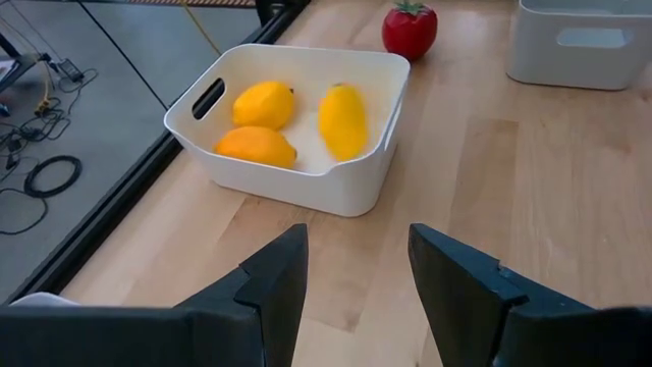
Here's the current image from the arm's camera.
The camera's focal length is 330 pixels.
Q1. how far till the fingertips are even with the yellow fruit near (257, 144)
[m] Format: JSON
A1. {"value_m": 0.193}

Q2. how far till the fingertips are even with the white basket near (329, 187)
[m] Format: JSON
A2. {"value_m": 0.147}

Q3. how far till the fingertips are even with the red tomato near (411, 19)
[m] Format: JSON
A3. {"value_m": 0.333}

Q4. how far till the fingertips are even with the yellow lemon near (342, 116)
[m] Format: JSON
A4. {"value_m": 0.218}

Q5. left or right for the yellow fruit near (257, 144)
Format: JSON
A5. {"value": "left"}

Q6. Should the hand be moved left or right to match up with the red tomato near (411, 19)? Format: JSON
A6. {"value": "right"}

